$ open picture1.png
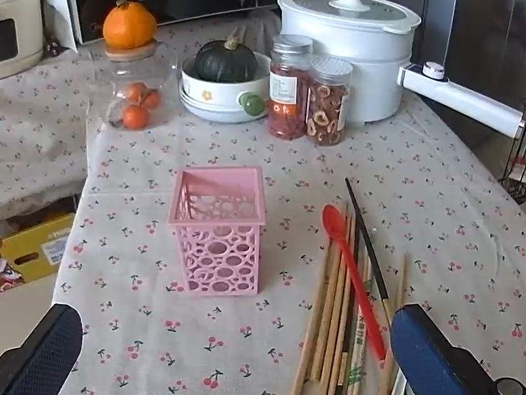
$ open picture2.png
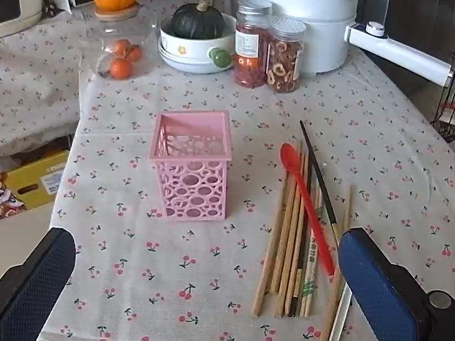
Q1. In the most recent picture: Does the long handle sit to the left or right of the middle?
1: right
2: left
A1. 1

